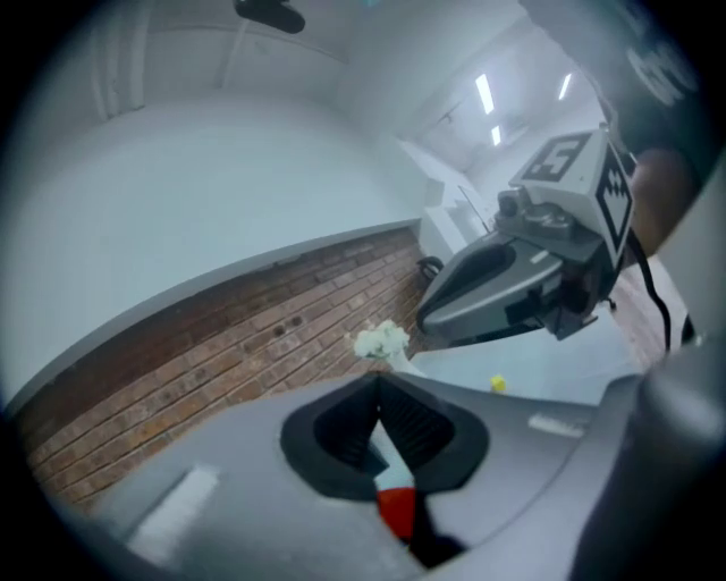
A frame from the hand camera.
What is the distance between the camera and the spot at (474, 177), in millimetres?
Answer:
Roughly 4020 millimetres from the viewpoint.
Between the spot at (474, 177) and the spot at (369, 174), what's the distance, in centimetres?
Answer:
They're about 493.1 centimetres apart.
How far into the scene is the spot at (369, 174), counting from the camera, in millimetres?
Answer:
Maybe 1060 millimetres.
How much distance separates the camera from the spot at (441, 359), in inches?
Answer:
The depth is 26.3 inches.
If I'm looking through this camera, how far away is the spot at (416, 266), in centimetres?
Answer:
Somewhere near 116.7 centimetres.
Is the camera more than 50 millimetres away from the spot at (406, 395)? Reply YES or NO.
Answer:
YES
